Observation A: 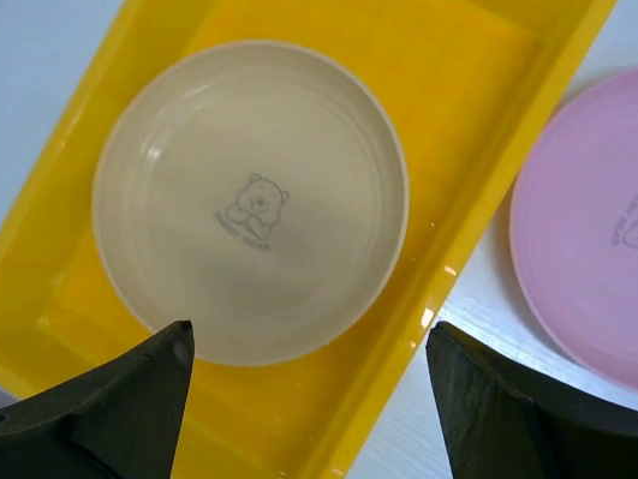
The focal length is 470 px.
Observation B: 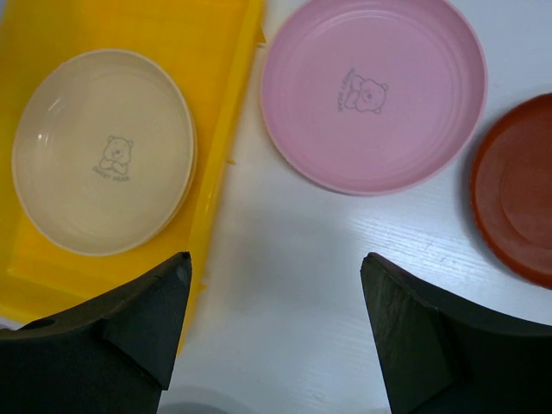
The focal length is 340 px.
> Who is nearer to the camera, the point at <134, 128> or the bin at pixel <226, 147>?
the bin at pixel <226, 147>
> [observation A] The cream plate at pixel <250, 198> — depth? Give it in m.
about 0.313 m
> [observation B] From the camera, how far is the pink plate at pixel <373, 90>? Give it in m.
about 0.323 m
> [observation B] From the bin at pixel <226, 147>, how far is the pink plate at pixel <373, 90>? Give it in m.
about 0.150 m
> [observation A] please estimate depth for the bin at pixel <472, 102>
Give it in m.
about 0.312 m
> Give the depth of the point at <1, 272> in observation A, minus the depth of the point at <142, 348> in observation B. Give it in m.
0.188 m
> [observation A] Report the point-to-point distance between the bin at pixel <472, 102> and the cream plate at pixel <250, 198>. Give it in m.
about 0.158 m
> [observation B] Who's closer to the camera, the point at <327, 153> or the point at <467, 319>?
the point at <467, 319>
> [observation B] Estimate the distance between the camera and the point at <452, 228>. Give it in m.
about 0.307 m
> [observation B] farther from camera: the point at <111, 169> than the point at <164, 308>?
yep
